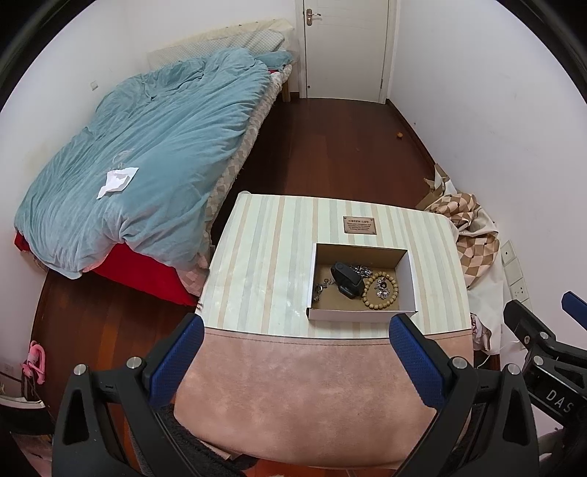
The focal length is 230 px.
<question>How broad is the black watch at (346,280)?</question>
<answer>75 millimetres</answer>
<question>Camera-to-open white cardboard box at (411,279) range?</question>
<answer>350 millimetres</answer>
